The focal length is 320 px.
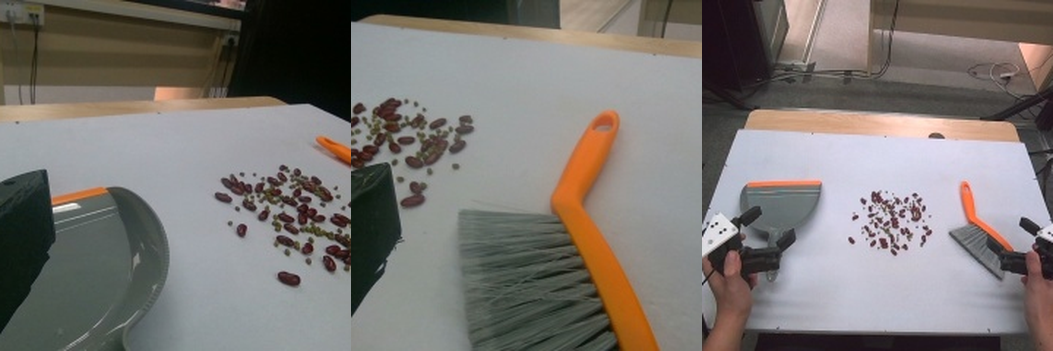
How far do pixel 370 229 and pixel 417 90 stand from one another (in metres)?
0.314

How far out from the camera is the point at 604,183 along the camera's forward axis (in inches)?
8.73

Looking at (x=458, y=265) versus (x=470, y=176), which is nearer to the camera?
(x=458, y=265)

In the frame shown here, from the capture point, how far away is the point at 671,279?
166mm

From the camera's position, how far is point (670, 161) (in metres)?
0.232

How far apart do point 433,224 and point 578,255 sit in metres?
0.098

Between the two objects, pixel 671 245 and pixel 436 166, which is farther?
pixel 436 166

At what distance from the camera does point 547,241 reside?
17.7cm

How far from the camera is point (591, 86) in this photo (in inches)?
12.73

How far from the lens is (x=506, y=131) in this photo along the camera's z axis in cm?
28.0

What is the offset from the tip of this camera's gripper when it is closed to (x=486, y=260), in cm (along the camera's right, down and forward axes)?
(-3.3, 4.1, 6.3)

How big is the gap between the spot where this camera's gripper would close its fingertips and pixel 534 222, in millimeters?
80

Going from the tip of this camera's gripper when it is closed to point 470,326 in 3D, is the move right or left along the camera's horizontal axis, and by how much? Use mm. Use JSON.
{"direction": "left", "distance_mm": 38}

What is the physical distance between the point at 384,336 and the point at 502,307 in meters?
0.062

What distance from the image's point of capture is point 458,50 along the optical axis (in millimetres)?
432

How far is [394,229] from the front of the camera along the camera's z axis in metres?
0.083

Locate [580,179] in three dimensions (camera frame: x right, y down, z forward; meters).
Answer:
(0.035, 0.002, 0.208)

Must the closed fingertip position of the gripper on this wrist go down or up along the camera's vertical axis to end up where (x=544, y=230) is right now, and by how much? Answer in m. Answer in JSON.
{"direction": "down", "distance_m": 0.025}

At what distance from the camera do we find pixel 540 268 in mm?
168

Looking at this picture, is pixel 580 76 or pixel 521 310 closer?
pixel 521 310

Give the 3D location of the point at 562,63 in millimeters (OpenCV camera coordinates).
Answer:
(42, -131, 370)

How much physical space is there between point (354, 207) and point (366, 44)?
20.07 inches

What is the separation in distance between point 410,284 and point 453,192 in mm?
72

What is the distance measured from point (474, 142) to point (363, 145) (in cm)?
10.2

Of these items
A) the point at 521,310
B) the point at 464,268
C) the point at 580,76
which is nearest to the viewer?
the point at 521,310

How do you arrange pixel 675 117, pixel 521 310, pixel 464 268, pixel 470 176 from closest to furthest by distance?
pixel 521 310, pixel 464 268, pixel 470 176, pixel 675 117

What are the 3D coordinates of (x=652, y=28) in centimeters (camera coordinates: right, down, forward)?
(56.1, -65.3, 139.3)
